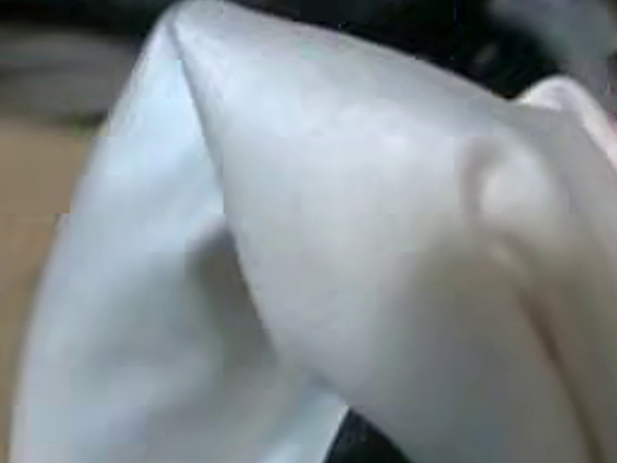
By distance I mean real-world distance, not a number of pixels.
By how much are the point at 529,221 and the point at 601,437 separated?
0.55 inches

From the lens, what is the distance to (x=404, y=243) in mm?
59

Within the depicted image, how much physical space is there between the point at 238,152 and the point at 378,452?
2.2 cm

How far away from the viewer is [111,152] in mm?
92

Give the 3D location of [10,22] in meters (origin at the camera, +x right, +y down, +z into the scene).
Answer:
(-0.243, -0.174, 0.838)

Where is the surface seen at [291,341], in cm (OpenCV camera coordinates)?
(-0.1, 0.7, 6.5)

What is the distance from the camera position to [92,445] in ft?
0.340

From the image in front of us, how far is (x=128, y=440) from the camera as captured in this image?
0.101 meters

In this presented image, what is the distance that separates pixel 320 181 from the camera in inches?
2.49

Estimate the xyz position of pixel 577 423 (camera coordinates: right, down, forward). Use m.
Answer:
(0.016, 0.012, 0.058)

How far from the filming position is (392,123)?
6.2 cm

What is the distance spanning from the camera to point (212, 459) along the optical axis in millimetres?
96

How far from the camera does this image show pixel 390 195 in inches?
2.37

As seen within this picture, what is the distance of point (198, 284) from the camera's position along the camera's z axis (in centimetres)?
8.8
